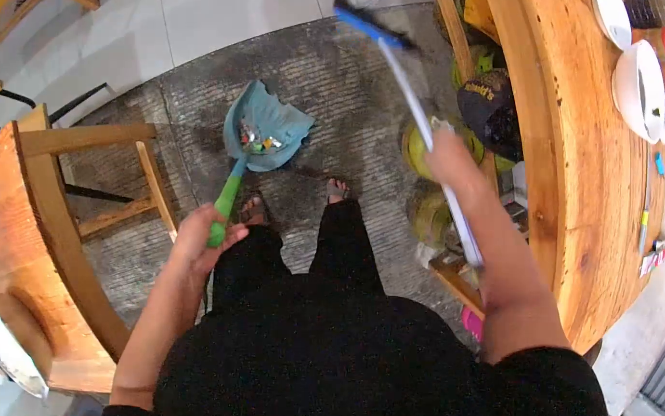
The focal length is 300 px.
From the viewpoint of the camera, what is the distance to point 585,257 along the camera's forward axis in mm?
392

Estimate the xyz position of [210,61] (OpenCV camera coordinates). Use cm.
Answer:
(-46.1, -53.8, 94.3)

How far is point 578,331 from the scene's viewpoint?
46.7 centimetres

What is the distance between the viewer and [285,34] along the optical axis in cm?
95.8

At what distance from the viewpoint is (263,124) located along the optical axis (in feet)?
3.390

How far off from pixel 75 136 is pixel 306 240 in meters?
1.174

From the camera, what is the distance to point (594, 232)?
380mm

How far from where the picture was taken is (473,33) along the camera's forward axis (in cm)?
83.3

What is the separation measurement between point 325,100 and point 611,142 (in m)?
0.934

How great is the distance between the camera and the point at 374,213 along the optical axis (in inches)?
47.86

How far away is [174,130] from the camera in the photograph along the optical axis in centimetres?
100.7

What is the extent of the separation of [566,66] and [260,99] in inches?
37.85

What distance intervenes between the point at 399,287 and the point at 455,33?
107.6 cm

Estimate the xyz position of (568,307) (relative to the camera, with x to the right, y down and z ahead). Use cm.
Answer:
(46.2, 20.9, 42.5)

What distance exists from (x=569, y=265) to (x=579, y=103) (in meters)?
0.272

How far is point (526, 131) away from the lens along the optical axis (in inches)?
16.03

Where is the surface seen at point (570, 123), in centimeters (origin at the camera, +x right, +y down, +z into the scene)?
(34.1, -11.5, 31.1)

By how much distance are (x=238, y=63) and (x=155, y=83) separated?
355mm
